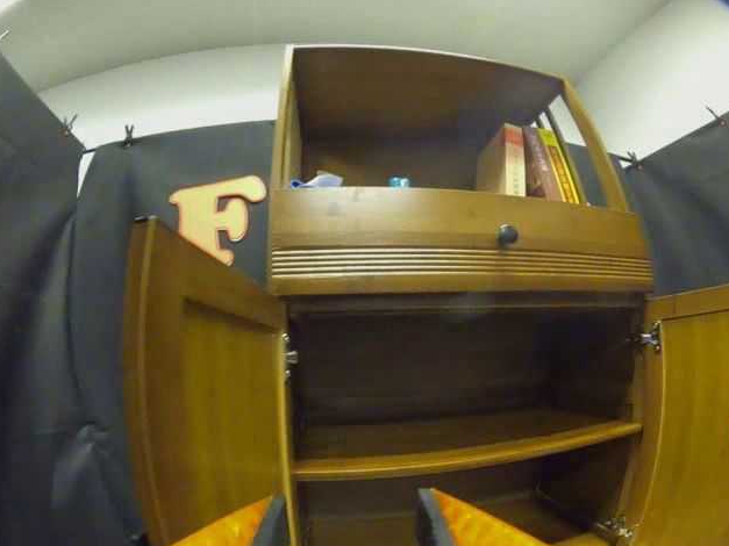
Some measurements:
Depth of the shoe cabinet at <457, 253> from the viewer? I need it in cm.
44 centimeters.
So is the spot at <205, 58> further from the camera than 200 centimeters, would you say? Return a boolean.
False
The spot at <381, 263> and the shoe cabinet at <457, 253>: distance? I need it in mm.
95 millimeters.
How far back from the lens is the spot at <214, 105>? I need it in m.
1.20 meters.
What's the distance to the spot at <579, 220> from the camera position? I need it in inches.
19 inches.
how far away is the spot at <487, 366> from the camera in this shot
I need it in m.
0.77 meters.
